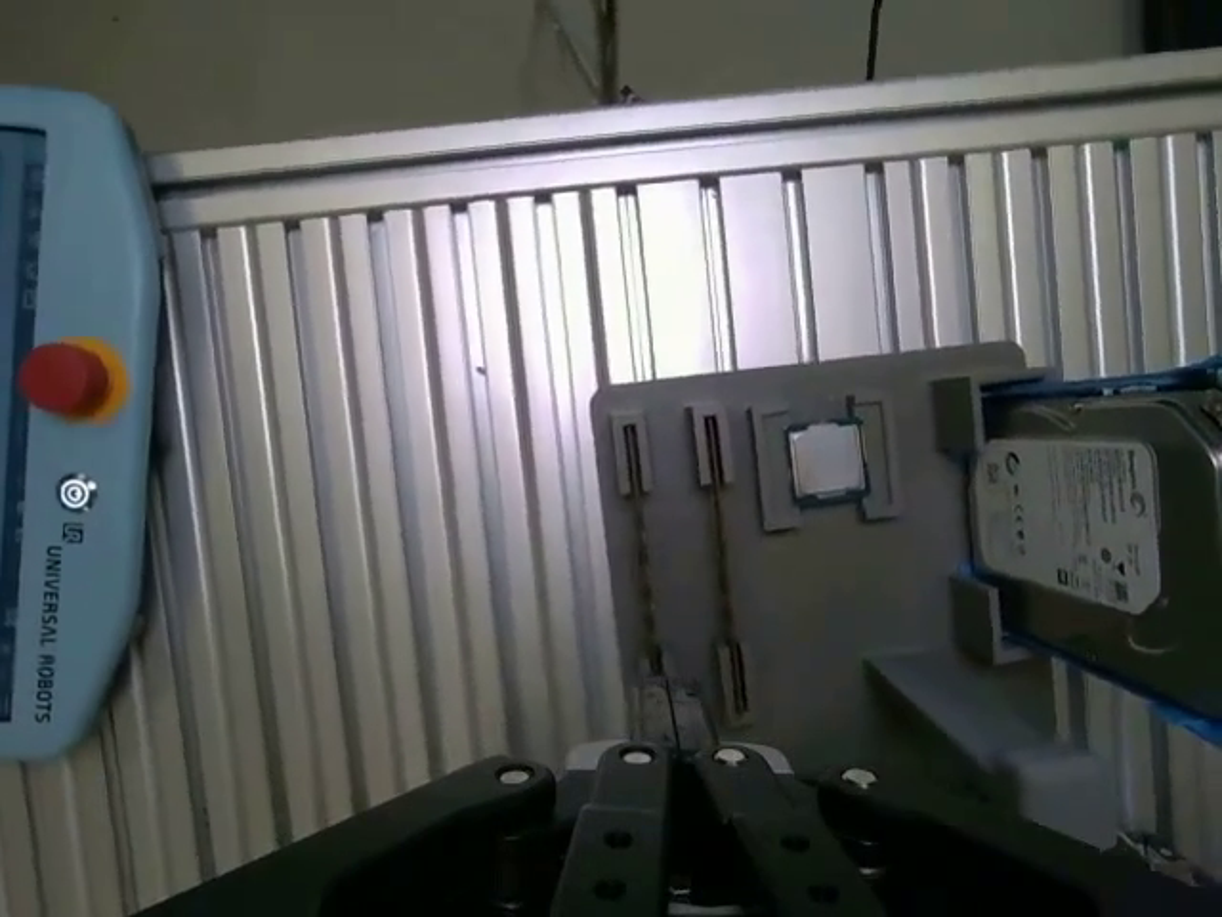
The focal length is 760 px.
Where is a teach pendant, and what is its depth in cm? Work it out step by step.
Position in the image: (56, 478)
Endpoints: (80, 94), (80, 738)
Apparent size = 738 - 94 = 644 px
Physical size ~ 28.2 cm
Distance = focal length * physical size / apparent size = 760 * 28.2 / 644 = 33.3 cm
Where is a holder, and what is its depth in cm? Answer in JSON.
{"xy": [802, 612], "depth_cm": 35.7}
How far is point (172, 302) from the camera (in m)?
0.354
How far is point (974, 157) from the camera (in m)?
0.354
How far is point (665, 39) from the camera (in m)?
1.080
